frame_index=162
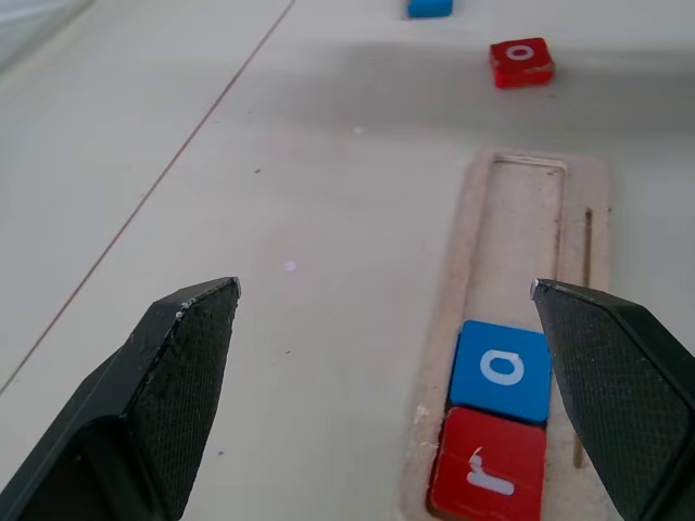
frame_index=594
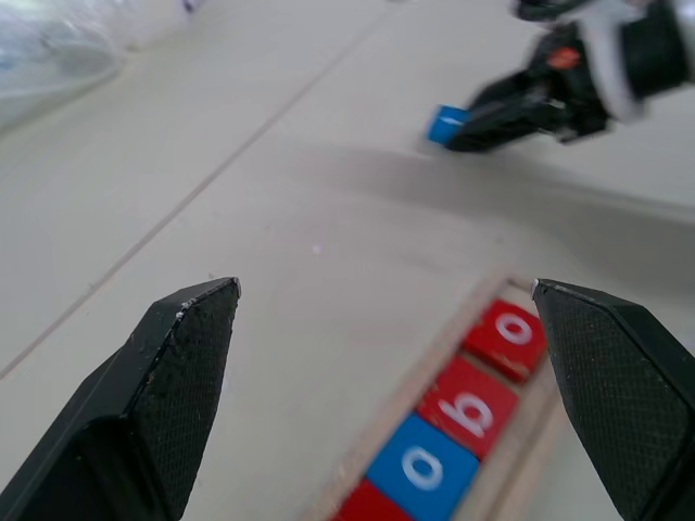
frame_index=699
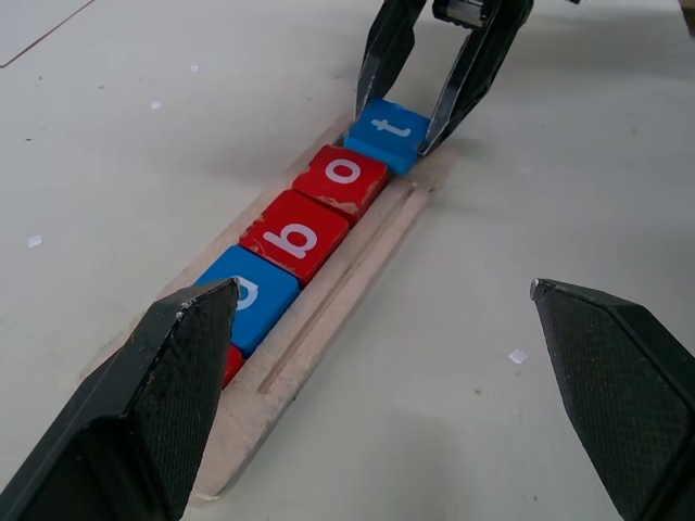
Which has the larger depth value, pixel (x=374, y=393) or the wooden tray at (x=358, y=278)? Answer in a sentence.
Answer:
In this photo, of pixel (x=374, y=393) and the wooden tray at (x=358, y=278), the more distant one is the wooden tray at (x=358, y=278).
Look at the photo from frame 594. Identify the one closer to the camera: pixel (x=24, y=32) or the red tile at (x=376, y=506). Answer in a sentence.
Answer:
Comparing pixel (x=24, y=32) with the red tile at (x=376, y=506), the nearer to the camera is the red tile at (x=376, y=506).
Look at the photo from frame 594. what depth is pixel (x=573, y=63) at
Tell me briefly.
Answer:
The camera sees pixel (x=573, y=63) at a depth of 22.3 cm.
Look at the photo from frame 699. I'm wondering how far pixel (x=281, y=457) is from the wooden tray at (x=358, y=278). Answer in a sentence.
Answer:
The estimated distance from pixel (x=281, y=457) to the wooden tray at (x=358, y=278) is 6.5 cm.
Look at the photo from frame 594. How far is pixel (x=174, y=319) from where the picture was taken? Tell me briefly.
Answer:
Pixel (x=174, y=319) is at a depth of 7.1 cm.
